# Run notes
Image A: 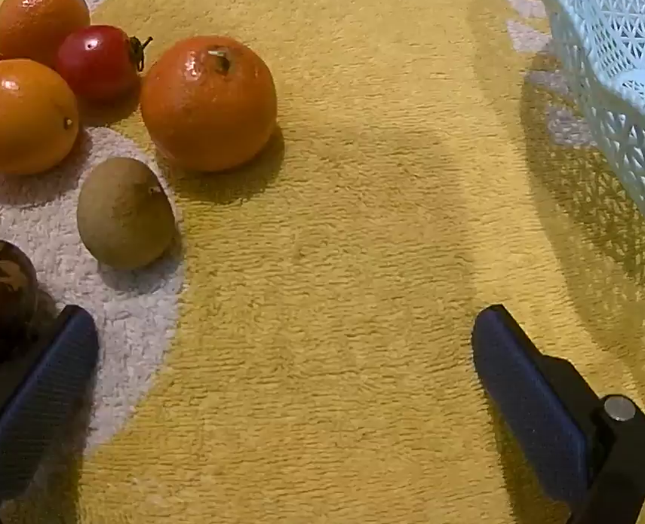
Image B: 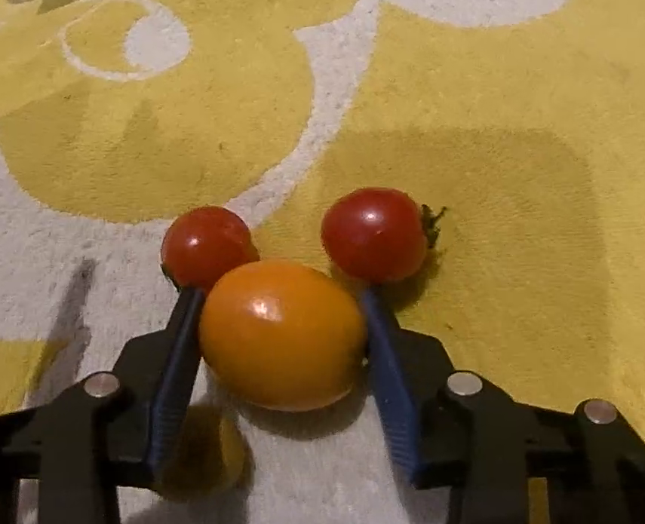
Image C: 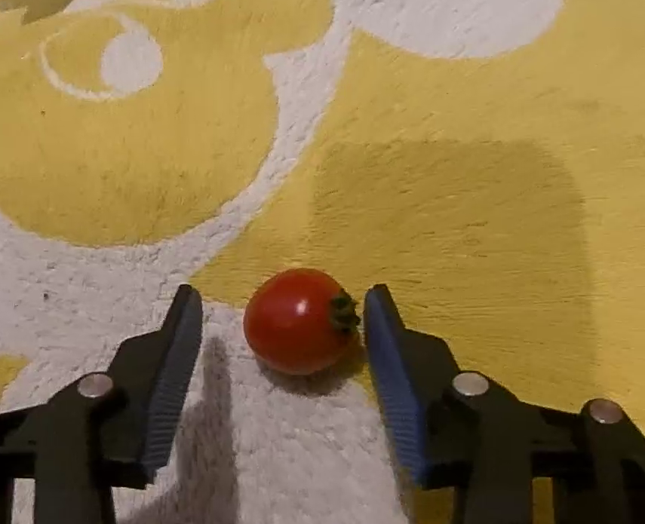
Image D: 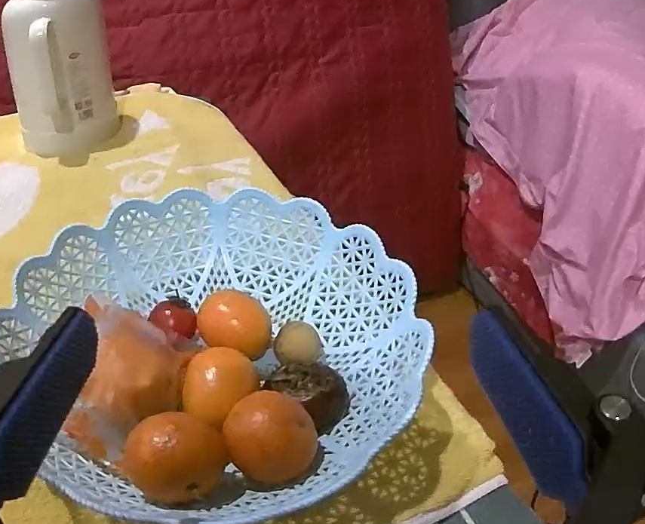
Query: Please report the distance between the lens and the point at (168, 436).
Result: 15.9 centimetres.
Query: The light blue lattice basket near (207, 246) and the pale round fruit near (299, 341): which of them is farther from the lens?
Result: The light blue lattice basket.
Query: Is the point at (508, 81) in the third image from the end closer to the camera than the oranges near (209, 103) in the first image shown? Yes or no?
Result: No.
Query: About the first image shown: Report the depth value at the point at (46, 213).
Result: 12.6 centimetres.
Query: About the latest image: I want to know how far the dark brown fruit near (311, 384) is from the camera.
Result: 21.7 centimetres.
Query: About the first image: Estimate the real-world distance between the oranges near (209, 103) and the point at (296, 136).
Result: 3.7 centimetres.
